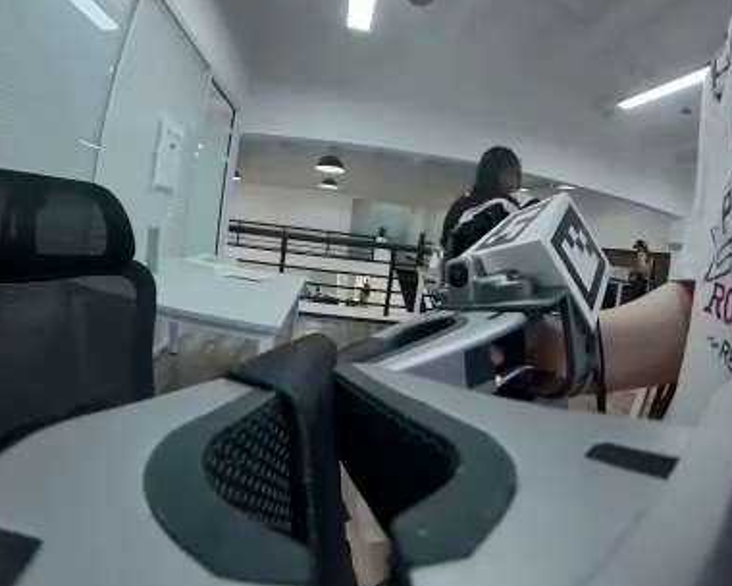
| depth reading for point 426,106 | 3.01 m. |
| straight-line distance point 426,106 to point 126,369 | 3.68 m. |
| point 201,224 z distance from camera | 2.35 m. |
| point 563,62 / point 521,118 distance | 0.94 m. |
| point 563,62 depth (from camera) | 2.65 m. |
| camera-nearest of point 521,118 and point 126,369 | Point 126,369. |
